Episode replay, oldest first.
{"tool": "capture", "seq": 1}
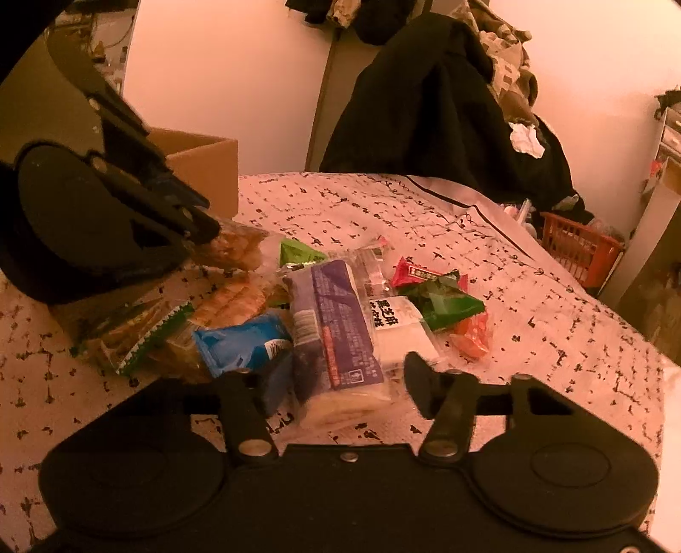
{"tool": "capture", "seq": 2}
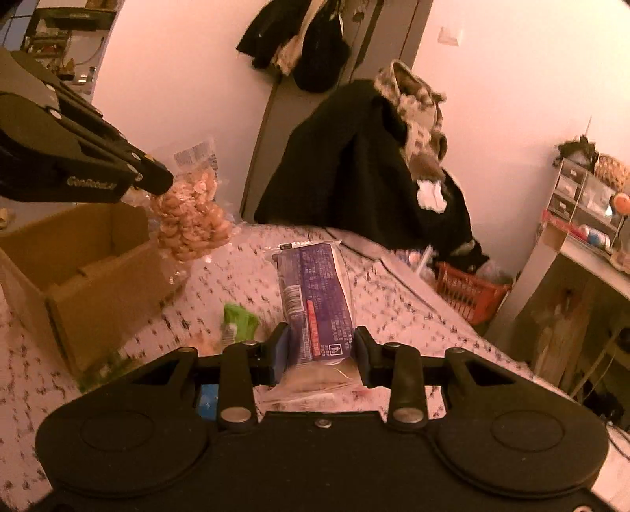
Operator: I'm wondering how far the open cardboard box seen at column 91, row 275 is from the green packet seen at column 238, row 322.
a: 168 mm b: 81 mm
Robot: a
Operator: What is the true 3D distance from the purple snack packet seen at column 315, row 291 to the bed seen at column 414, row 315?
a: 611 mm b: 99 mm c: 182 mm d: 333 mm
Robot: d
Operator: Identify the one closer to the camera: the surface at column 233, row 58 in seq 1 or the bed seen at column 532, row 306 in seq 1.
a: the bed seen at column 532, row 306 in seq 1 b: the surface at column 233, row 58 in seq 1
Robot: a
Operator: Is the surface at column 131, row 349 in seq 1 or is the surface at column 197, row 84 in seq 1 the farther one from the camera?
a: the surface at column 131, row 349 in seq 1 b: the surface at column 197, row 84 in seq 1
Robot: b
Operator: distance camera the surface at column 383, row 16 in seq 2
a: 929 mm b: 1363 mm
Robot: a
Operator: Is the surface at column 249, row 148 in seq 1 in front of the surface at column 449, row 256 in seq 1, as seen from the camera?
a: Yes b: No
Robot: b
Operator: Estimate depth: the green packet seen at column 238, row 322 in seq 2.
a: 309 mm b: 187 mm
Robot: a
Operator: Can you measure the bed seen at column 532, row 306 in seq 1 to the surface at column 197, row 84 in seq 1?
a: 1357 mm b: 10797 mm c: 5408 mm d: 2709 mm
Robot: a
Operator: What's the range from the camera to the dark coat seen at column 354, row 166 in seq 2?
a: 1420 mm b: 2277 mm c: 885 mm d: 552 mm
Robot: d
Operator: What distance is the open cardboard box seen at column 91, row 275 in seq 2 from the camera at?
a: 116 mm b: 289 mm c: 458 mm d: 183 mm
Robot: d
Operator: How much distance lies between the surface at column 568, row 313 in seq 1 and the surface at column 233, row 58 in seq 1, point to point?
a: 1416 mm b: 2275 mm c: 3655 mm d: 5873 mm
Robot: a
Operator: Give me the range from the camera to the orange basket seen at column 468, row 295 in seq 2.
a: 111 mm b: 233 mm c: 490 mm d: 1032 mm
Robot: c
